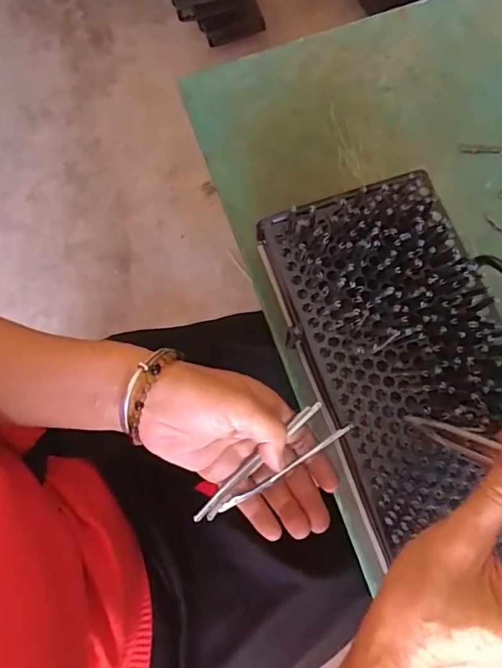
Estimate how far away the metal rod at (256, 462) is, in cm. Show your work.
Endpoints: (194, 521), (320, 403)
Real size ≈ 11.6 cm
Apparent size = √((320 - 194)² + (521 - 403)²) = 173 px
Focal length ≈ 470 px
Distance = focal length × real size / apparent size = 470 × 11.6 / 173 = 31.5 cm
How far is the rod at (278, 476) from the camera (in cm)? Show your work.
Endpoints: (220, 512), (353, 427)
Real size ≈ 10.7 cm
Apparent size = √((353 - 220)² + (512 - 427)²) = 158 px
Distance = focal length × real size / apparent size = 470 × 10.7 / 158 = 31.8 cm
